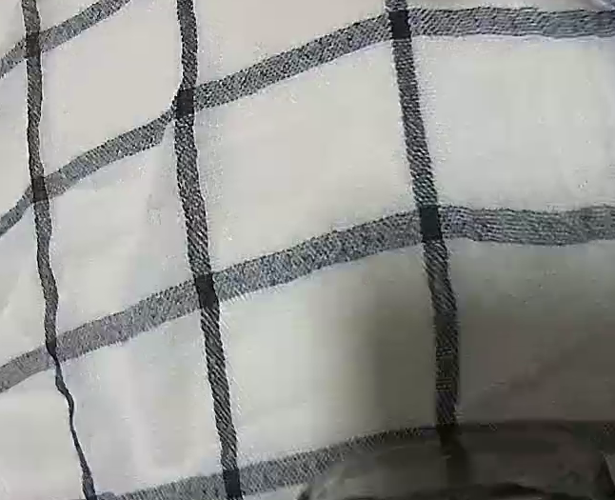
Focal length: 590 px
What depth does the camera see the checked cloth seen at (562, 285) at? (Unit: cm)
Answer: 12 centimetres
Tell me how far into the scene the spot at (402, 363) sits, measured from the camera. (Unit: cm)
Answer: 14 centimetres
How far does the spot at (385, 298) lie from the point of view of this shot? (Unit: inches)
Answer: 6 inches
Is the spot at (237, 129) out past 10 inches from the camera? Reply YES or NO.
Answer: NO
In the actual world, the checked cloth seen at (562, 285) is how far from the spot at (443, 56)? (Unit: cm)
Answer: 6 centimetres
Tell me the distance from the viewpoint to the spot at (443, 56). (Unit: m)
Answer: 0.14 metres
